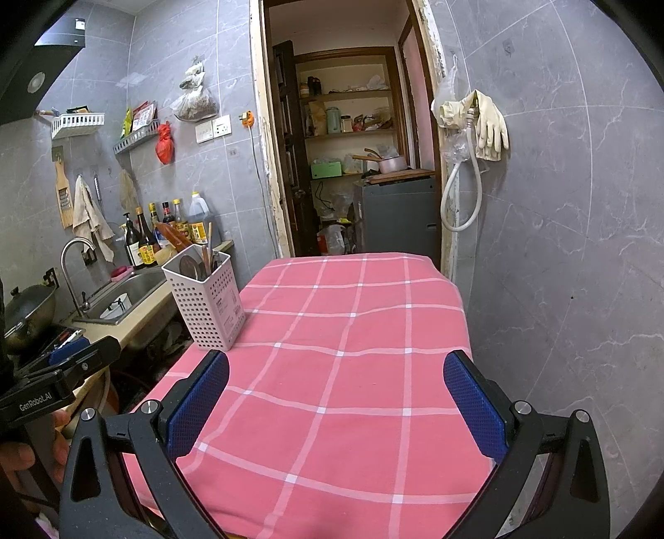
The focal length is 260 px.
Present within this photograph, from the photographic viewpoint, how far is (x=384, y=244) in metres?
1.424

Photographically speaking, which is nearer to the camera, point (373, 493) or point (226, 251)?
point (373, 493)

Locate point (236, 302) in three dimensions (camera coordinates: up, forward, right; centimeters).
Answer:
(-4.2, 46.5, -18.4)

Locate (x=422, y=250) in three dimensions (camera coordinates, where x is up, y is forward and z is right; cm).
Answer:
(17.5, 143.1, 52.3)

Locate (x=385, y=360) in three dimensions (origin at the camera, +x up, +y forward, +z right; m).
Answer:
(-0.113, 0.344, 0.075)

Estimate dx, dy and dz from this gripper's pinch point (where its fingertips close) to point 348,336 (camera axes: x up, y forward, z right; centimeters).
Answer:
(-5.5, 27.9, 2.4)

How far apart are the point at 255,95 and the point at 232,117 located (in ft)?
0.423

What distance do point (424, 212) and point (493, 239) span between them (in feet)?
1.862

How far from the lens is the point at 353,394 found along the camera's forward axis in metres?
0.301

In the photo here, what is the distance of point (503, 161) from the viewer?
64.3cm

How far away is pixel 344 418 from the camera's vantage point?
268mm

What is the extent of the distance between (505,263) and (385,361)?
0.693 metres

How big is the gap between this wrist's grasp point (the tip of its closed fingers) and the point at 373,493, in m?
0.176

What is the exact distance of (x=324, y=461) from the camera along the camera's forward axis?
216 millimetres

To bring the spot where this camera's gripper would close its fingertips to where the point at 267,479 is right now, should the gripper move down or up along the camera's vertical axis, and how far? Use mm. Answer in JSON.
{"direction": "down", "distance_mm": 161}

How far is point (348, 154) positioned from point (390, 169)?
0.699m

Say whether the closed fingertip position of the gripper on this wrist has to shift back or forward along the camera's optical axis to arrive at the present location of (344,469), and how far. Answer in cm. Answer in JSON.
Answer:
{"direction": "forward", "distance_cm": 7.6}

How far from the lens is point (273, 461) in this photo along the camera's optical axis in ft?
0.697

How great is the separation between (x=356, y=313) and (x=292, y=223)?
77.6cm

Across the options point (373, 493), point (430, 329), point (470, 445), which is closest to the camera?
point (373, 493)

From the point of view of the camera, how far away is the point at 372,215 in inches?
53.16

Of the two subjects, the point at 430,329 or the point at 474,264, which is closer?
the point at 430,329

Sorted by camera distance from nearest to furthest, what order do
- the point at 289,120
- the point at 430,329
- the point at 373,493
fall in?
1. the point at 373,493
2. the point at 430,329
3. the point at 289,120

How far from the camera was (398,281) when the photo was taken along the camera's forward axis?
541 millimetres

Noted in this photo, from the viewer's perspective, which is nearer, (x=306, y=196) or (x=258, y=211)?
(x=258, y=211)

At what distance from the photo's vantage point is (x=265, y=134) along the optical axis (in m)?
0.872

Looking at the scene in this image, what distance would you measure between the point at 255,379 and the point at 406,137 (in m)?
2.125
